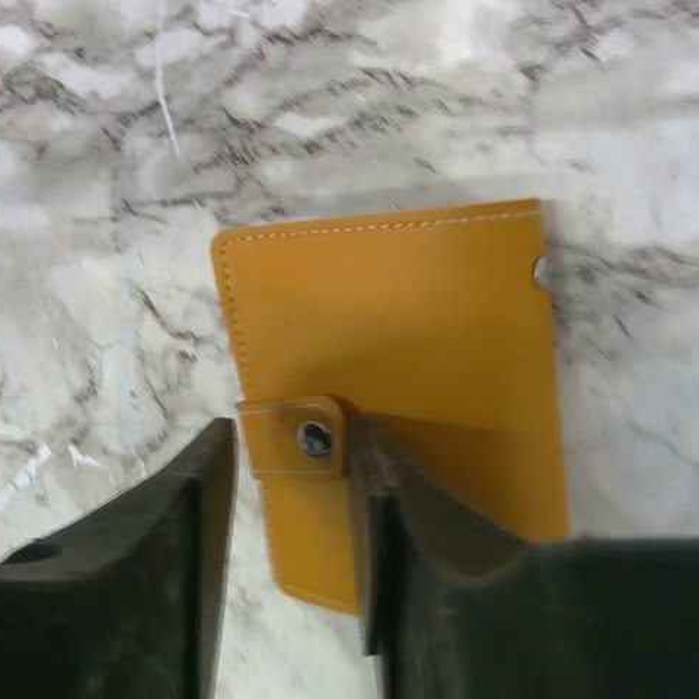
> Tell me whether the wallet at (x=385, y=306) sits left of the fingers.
nope
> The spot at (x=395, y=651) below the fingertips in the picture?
yep
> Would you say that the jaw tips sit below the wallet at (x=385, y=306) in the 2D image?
yep
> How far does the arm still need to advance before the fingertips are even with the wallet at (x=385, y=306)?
approximately 16 millimeters
